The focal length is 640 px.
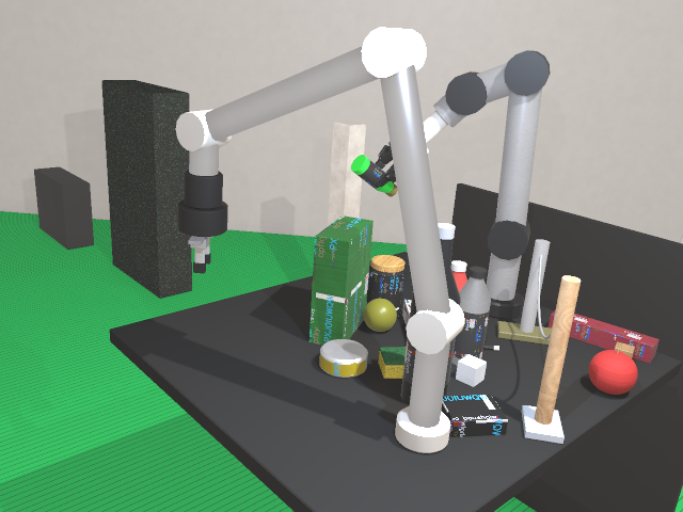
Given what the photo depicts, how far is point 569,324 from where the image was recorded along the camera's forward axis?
93.5cm

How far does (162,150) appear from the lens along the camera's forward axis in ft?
9.27

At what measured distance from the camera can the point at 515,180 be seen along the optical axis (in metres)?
1.30

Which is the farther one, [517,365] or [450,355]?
[517,365]

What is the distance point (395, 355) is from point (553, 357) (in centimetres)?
28.3

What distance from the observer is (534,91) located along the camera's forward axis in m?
1.23

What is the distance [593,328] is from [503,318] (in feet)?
0.61

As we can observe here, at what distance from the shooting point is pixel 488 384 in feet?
3.69

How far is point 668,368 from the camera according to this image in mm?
1222

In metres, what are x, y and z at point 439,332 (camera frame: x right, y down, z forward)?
(0.131, 0.103, 0.861)

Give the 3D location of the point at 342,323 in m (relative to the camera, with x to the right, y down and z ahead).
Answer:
(0.001, 0.126, 1.190)

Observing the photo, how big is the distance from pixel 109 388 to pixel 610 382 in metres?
1.79

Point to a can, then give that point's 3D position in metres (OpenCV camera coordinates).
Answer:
[344, 358], at (0.005, 0.178, 1.104)

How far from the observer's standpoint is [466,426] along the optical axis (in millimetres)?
967

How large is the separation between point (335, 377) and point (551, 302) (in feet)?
2.65

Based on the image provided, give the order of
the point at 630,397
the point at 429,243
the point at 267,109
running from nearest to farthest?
the point at 429,243
the point at 267,109
the point at 630,397

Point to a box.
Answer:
(610, 336)

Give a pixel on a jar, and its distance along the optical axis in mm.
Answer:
(386, 280), 1301 mm

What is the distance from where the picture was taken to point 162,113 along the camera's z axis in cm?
277.4

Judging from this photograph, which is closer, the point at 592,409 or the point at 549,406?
the point at 549,406
